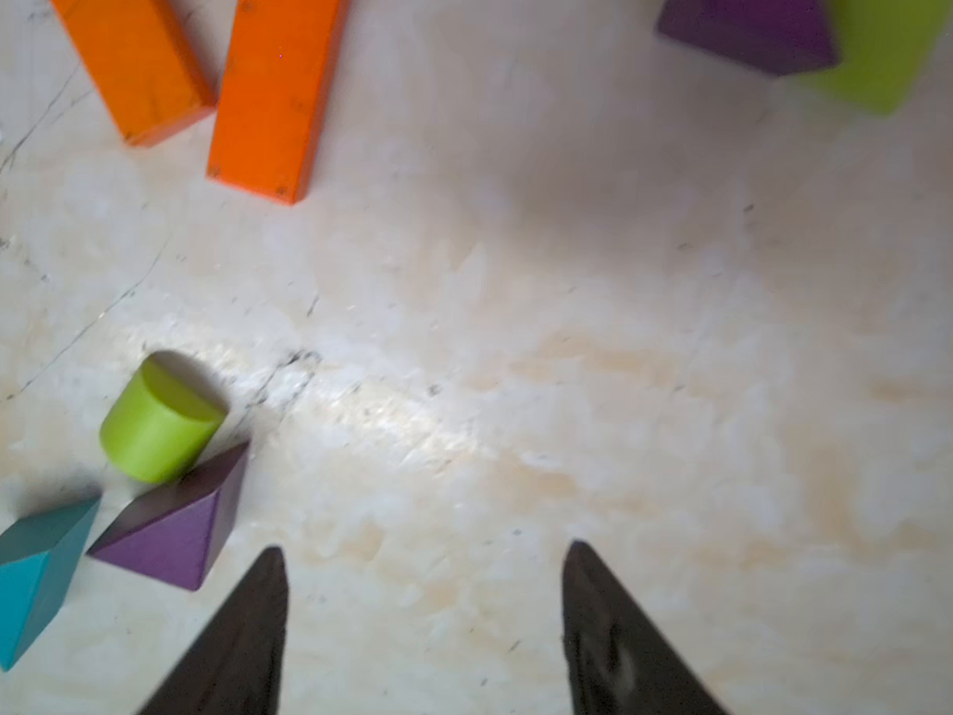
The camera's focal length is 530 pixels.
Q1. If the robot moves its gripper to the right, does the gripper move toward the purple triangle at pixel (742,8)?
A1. yes

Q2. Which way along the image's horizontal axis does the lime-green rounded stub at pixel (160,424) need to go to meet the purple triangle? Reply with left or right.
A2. right

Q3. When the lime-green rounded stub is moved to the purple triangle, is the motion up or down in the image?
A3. up

